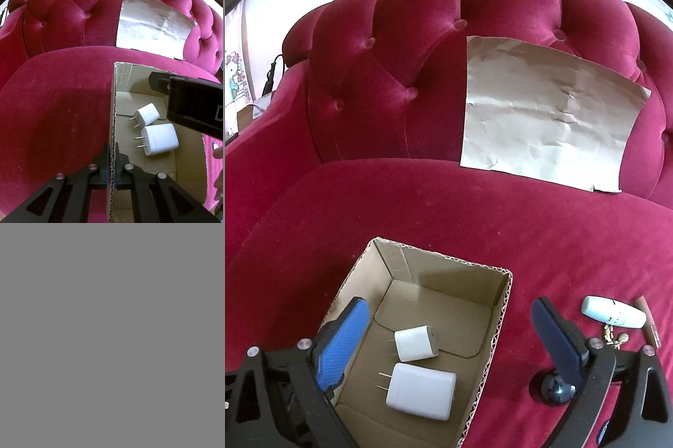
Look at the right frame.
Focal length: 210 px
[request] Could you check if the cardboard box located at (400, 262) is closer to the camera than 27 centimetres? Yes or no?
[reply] yes
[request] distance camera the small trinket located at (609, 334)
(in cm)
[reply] 15.2
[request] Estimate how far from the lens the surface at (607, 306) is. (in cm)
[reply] 15.9
